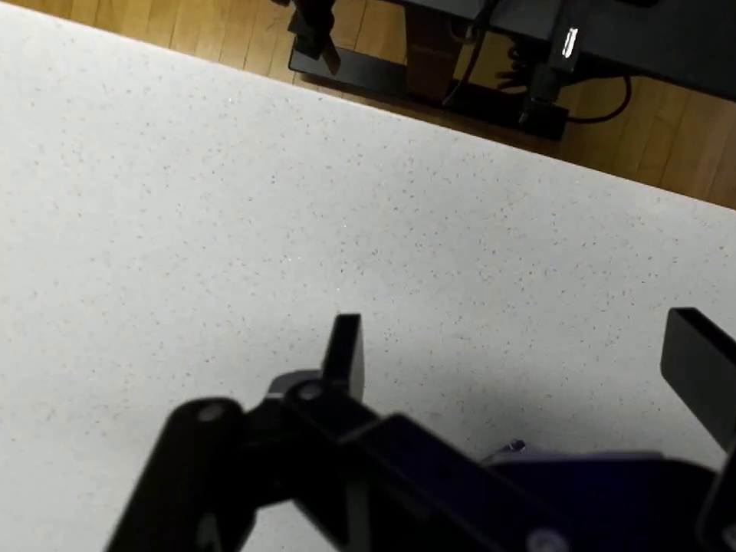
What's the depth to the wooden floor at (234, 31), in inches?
50.4 inches
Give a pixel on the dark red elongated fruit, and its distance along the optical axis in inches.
not in frame
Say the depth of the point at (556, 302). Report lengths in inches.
17.7 inches
